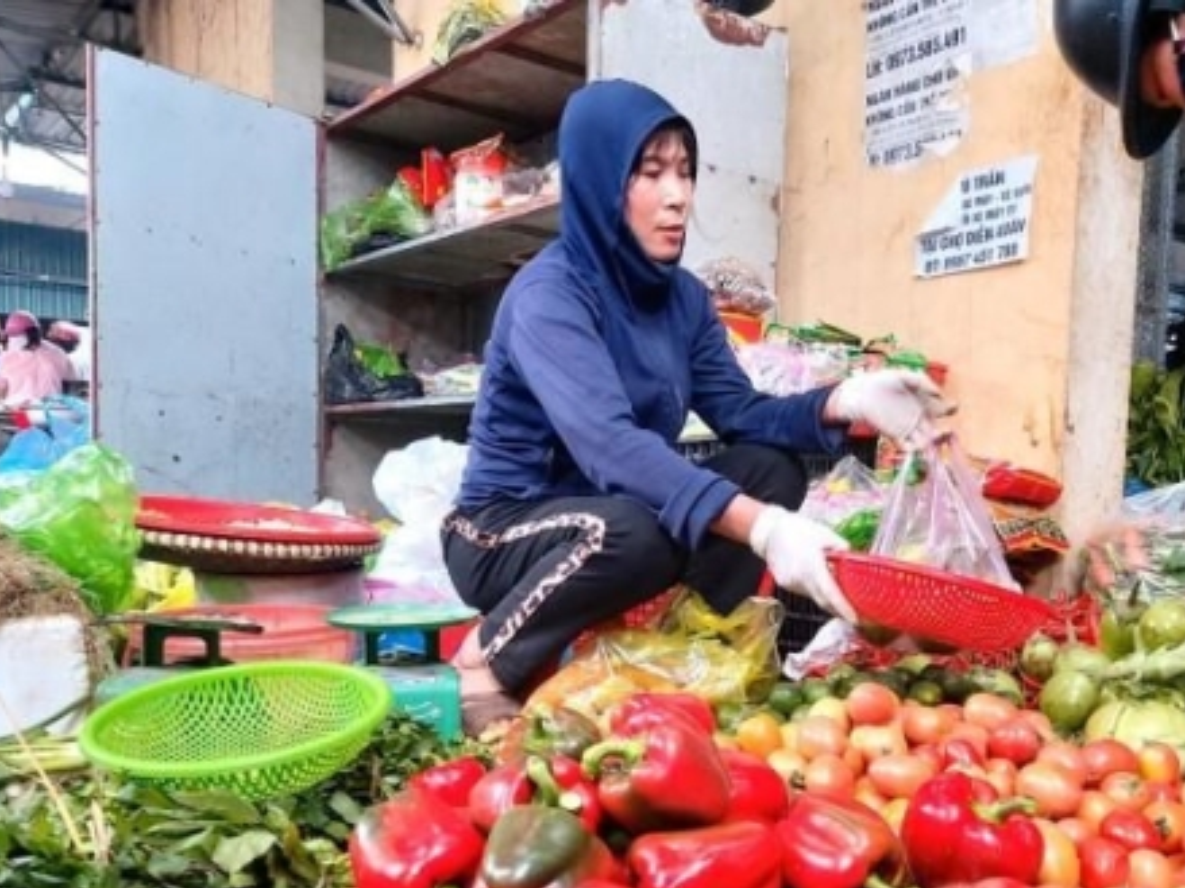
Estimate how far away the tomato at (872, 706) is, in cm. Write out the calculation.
Edges: (844, 703), (899, 703)
Actual size ≈ 9.4 cm
Size in pixels = 899 - 844 = 55 px
Focal length ≈ 1110 px
Distance = focal length × actual size / size in pixels = 1110 × 9.4 / 55 = 189.7 cm
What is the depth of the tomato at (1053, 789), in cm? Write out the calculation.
Edges: (1016, 775), (1080, 803)
Actual size ≈ 10.3 cm
Size in pixels = √((1080 - 1016)² + (803 - 775)²) = 70 px
Distance = focal length × actual size / size in pixels = 1110 × 10.3 / 70 = 163.3 cm
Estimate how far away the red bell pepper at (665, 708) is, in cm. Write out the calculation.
Edges: (609, 716), (715, 716)
Actual size ≈ 12.8 cm
Size in pixels = 715 - 609 = 106 px
Distance = focal length × actual size / size in pixels = 1110 × 12.8 / 106 = 134.0 cm
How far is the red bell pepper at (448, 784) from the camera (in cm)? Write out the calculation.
Edges: (411, 779), (468, 804)
Actual size ≈ 7.9 cm
Size in pixels = √((468 - 411)² + (804 - 779)²) = 62 px
Distance = focal length × actual size / size in pixels = 1110 × 7.9 / 62 = 141.4 cm
